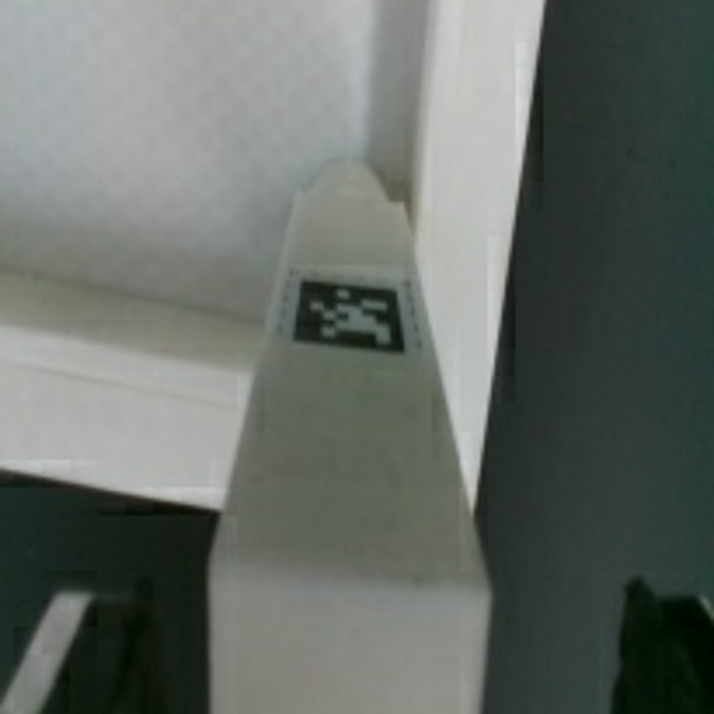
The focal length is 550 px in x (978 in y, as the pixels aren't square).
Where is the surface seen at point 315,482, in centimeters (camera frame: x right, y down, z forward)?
(-0.5, 0.9, 7.1)

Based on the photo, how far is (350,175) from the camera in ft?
0.568

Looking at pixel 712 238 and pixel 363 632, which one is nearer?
pixel 363 632

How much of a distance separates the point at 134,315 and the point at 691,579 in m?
0.213

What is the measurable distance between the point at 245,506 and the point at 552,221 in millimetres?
146

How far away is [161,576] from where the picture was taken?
0.693ft

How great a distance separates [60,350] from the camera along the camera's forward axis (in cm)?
16.5

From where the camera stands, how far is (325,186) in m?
0.172

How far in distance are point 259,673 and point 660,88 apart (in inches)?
6.69

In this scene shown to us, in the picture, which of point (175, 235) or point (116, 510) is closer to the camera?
point (175, 235)

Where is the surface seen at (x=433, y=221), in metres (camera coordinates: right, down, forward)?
(0.022, -0.022, 0.157)

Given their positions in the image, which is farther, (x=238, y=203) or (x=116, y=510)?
(x=116, y=510)

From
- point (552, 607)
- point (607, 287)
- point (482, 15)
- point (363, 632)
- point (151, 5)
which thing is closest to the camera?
point (363, 632)

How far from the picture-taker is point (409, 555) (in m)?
0.063

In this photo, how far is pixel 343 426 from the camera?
80mm

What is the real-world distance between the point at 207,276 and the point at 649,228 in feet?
0.489

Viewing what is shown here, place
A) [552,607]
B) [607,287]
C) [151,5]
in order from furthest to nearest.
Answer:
[552,607]
[607,287]
[151,5]

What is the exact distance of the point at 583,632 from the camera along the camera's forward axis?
8.68 inches

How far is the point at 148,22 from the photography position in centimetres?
16.8

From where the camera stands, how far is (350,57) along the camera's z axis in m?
0.171

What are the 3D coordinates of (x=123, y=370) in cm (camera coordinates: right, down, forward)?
(-7.0, 0.2, 16.6)

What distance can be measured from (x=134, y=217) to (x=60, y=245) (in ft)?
0.082

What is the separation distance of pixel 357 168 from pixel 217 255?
0.163 feet
